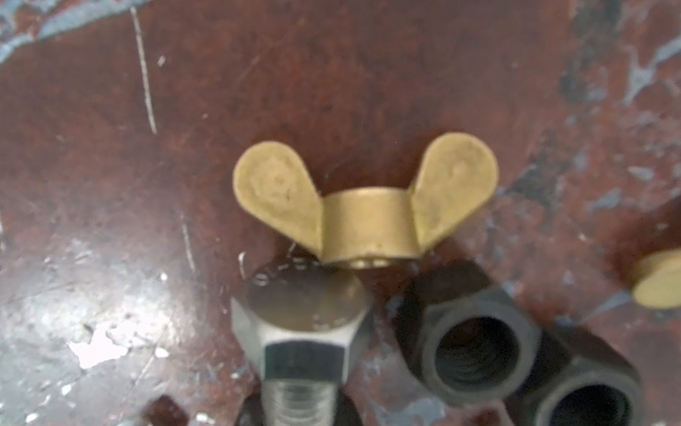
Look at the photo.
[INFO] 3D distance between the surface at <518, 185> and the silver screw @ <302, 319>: 52 mm
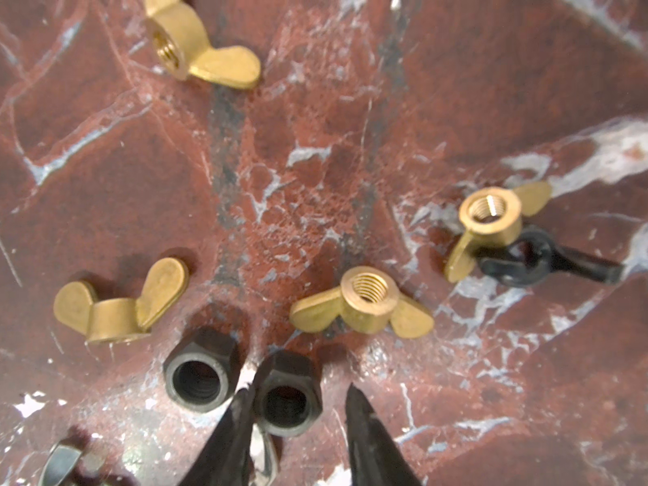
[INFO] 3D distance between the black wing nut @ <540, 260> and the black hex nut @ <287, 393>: 96 mm
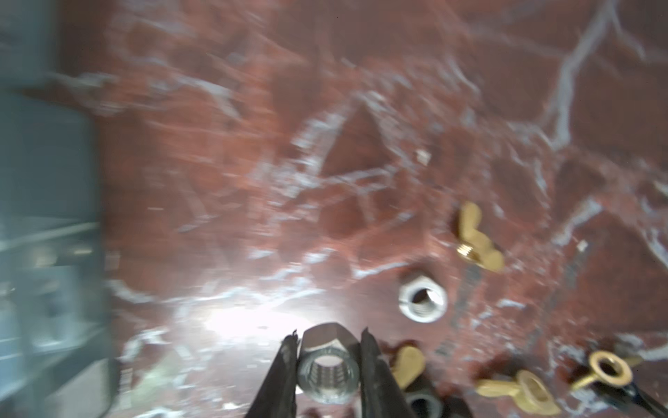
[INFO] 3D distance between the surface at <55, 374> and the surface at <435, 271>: 218 mm
